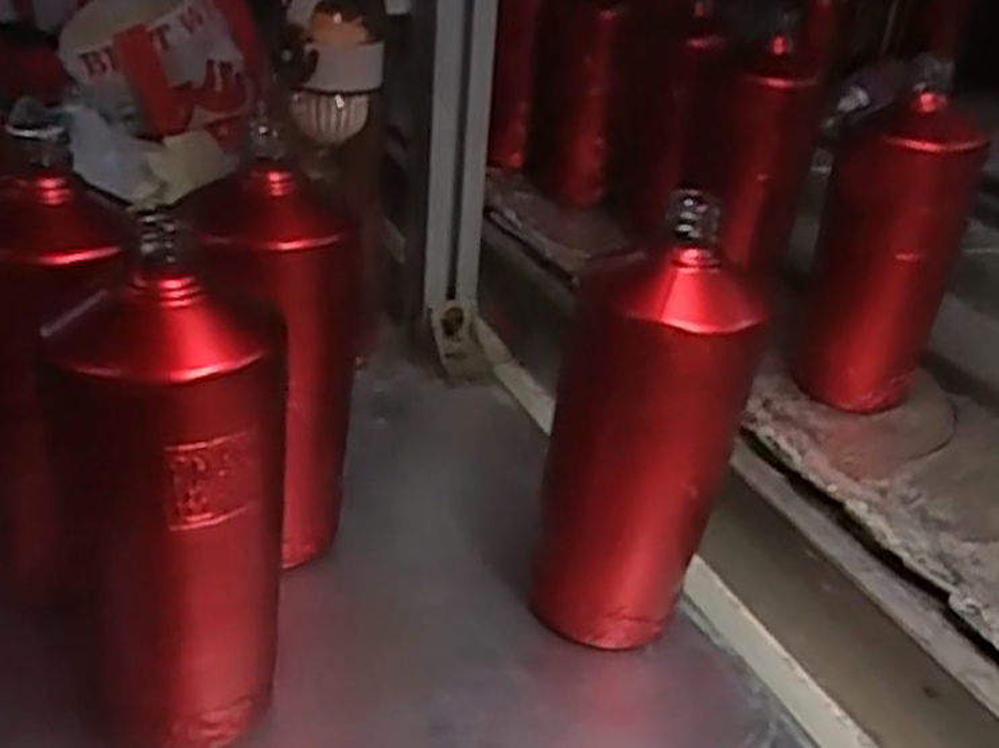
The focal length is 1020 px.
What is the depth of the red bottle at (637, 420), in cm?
47.0
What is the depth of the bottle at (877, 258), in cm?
65.5
